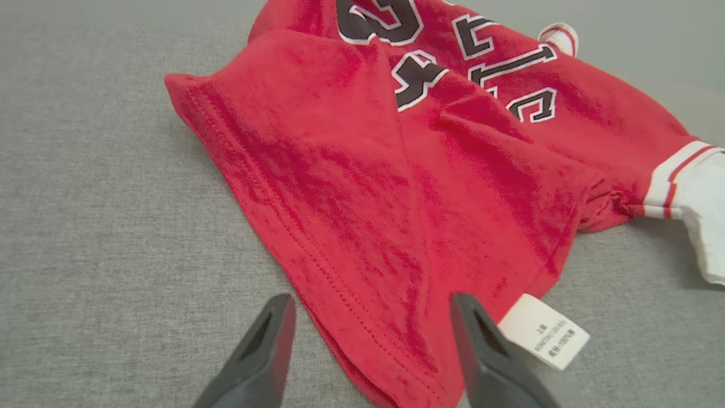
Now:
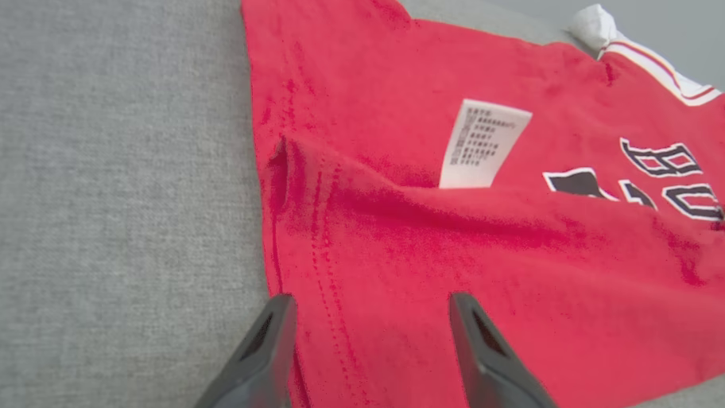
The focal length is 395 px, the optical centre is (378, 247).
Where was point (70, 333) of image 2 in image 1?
[139, 162]
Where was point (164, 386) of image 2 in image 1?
[189, 185]
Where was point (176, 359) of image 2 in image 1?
[196, 175]
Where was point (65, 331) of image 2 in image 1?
[136, 161]
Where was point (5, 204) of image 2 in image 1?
[107, 115]
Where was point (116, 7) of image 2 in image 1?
[168, 42]
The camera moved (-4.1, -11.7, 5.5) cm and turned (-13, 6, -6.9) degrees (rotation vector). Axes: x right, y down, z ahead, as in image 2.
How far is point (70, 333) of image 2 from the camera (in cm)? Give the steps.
Same point in image 1: (139, 162)
Lens distortion: small
Without the rotation = (139, 162) rotated by (13, -6, 6.9) degrees = (72, 14)
Parallax in y = 14 − 333 = -319 px
Pixels from centre = 14 − 247 = -233 px
Depth = (focal length × move down − pixels from centre × move ahead) / parallax = (395 × (-11.7) − (-233) × 5.5) / (-319) = (-4621.5 − (-1281.5)) / (-319) = -3340 / (-319) = 10.5 cm
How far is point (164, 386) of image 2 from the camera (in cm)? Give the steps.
Same point in image 1: (189, 185)
Lens distortion: small
Without the rotation = (189, 185) rotated by (13, -6, 6.9) degrees = (135, 52)
Parallax in y = 52 − 386 = -334 px
Pixels from centre = 52 − 247 = -195 px
Depth = (focal length × move down − pixels from centre × move ahead) / parallax = (395 × (-11.7) − (-195) × 5.5) / (-334) = (-4621.5 − (-1072.5)) / (-334) = -3549 / (-334) = 10.6 cm
